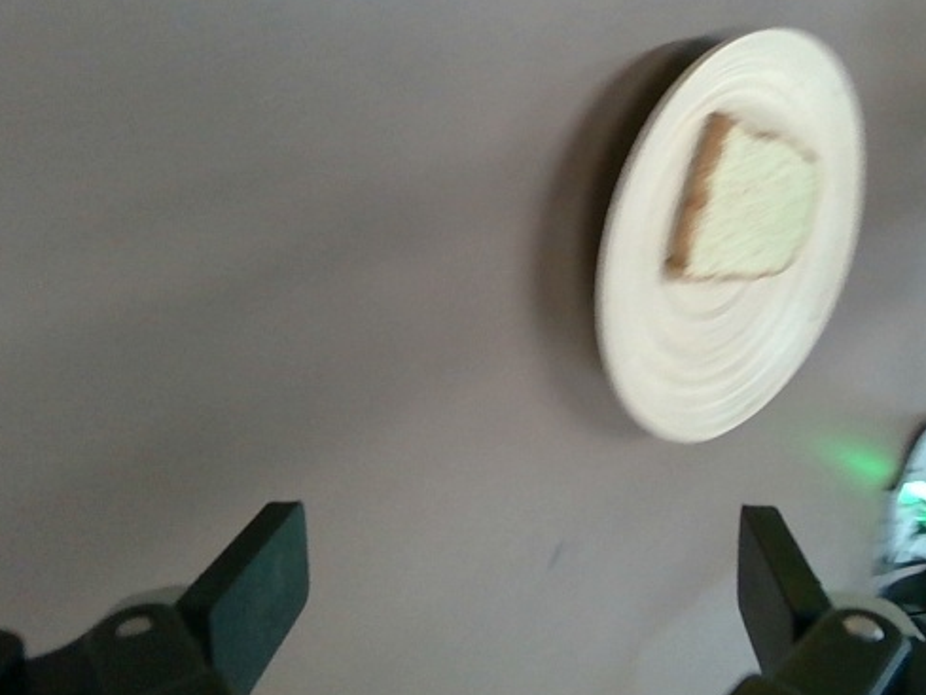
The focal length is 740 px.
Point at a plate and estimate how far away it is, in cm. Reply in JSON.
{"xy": [699, 353], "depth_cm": 55.7}
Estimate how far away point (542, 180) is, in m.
0.44
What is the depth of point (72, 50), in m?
0.27
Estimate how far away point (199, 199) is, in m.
0.31
